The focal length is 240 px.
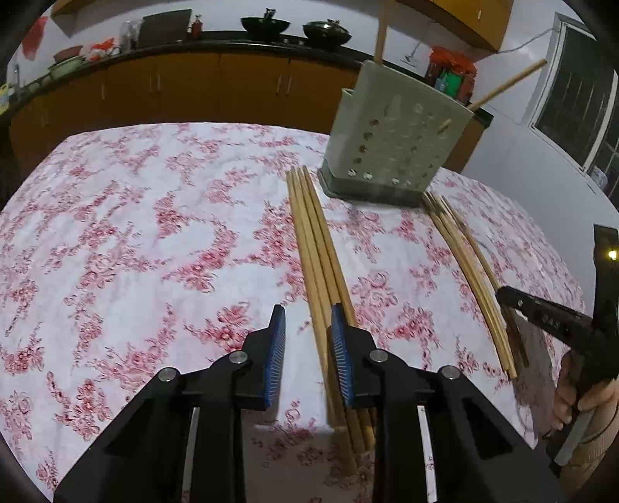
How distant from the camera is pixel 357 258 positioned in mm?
196

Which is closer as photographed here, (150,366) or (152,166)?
(150,366)

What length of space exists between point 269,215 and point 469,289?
21.5 cm

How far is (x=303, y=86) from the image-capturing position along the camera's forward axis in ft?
3.66

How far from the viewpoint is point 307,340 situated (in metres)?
0.14

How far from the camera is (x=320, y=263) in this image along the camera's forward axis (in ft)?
0.59

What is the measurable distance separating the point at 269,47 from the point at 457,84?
61.44 inches

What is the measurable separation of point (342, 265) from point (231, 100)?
53.32 inches

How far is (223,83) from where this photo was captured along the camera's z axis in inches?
40.35

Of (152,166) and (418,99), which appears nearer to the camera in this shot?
(418,99)

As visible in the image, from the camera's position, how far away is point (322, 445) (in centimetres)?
9.8

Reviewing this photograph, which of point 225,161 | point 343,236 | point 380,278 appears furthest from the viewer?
point 225,161

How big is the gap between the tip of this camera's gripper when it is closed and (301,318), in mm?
21

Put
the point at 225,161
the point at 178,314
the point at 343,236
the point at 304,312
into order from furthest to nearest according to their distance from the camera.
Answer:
the point at 225,161
the point at 343,236
the point at 304,312
the point at 178,314

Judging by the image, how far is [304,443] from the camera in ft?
0.32

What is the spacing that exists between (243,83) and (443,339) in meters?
1.42

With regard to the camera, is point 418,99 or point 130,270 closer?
point 130,270

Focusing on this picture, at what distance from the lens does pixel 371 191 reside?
254mm

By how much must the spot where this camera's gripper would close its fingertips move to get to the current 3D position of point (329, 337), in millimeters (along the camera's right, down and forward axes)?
(13, 19, 11)

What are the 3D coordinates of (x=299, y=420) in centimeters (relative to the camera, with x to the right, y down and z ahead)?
(-0.5, 9.1, 10.6)

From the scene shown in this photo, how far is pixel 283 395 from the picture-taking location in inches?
4.50

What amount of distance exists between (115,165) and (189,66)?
3.971ft

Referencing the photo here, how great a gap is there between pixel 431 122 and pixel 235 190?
0.681 ft

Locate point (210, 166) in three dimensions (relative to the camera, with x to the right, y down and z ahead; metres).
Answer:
(-0.109, -0.094, 0.238)

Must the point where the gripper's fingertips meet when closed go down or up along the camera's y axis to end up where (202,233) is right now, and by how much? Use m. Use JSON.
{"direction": "up", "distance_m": 0.049}

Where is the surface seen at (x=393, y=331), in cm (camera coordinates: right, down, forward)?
(6.1, 5.7, 15.8)

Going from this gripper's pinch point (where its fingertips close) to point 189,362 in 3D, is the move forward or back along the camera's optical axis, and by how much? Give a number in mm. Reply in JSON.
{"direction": "back", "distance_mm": 18}
